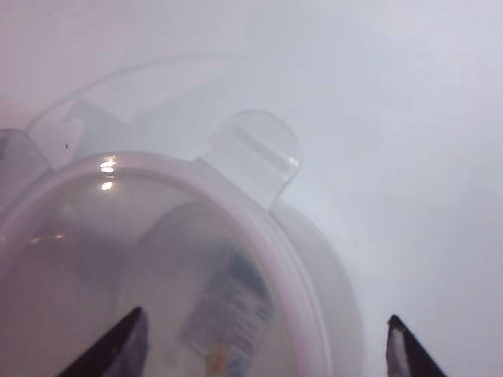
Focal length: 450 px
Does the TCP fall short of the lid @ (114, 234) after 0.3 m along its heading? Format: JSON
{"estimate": false}
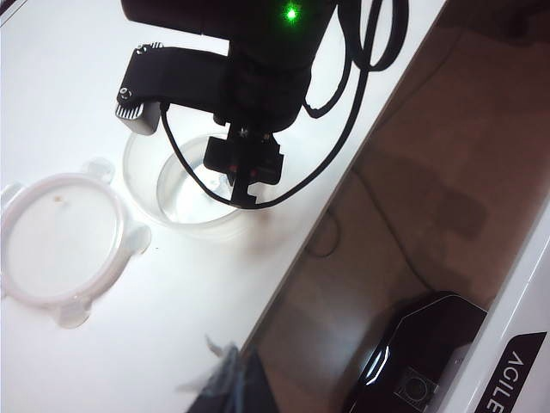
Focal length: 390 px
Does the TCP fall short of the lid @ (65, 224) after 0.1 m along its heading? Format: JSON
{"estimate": true}
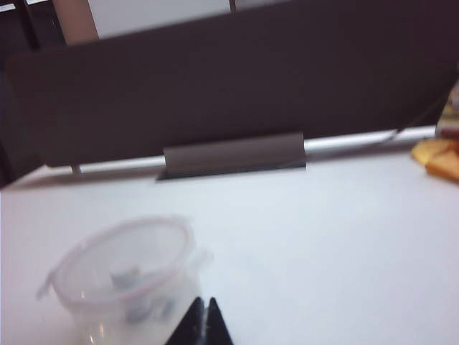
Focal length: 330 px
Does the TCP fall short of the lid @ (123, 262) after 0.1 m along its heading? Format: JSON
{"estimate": true}
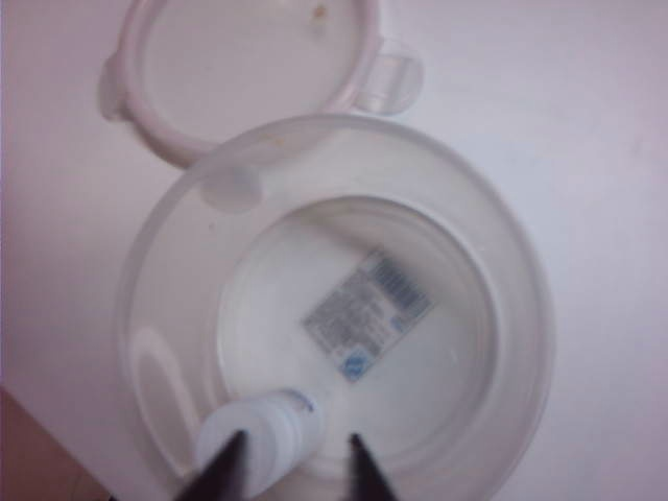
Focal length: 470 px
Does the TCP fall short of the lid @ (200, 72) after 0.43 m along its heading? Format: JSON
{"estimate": false}
